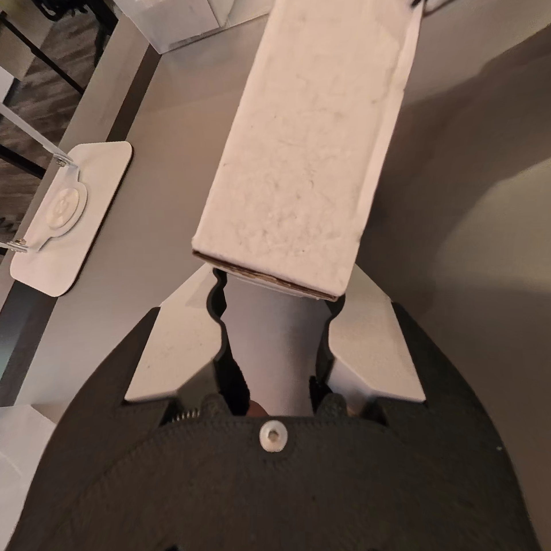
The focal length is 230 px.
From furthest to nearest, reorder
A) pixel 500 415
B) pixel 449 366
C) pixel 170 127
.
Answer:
pixel 170 127, pixel 500 415, pixel 449 366

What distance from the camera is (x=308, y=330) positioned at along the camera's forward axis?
170mm

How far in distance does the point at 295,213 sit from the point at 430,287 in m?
0.12

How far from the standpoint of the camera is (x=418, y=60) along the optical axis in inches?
7.81

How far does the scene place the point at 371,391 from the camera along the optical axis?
0.201 feet

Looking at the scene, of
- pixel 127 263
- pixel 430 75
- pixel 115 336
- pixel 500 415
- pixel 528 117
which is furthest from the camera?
pixel 127 263

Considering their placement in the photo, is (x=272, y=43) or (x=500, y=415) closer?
(x=272, y=43)

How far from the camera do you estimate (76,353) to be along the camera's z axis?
0.25 meters

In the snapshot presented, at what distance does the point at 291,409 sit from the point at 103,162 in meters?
0.40

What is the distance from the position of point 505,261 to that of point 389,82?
0.13m

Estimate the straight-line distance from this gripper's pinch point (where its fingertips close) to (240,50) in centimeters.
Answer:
30.8

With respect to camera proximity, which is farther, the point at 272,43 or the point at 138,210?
the point at 138,210

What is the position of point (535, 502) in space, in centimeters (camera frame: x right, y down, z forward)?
(12.4, 10.8, 11.0)

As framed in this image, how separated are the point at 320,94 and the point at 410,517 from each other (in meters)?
0.11

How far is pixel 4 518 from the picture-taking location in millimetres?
128

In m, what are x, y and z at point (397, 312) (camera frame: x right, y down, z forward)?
(0.046, 0.014, 0.087)

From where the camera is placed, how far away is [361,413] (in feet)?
0.21

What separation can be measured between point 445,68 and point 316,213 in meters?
0.22

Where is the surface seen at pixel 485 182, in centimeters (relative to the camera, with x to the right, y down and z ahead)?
(14.1, -6.2, 15.5)

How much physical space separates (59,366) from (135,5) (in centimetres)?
45.9

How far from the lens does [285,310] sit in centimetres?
18.1

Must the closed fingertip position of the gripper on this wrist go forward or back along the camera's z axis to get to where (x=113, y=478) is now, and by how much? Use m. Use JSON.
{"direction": "back", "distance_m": 0.108}

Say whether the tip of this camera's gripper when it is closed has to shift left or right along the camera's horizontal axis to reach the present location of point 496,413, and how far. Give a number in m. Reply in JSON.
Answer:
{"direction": "right", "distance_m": 0.118}

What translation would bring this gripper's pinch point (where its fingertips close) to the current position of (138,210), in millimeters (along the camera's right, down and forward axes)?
(-166, -63, 127)

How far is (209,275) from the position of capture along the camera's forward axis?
10.8cm

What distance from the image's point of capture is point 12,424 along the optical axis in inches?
8.34

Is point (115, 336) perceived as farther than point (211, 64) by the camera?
No
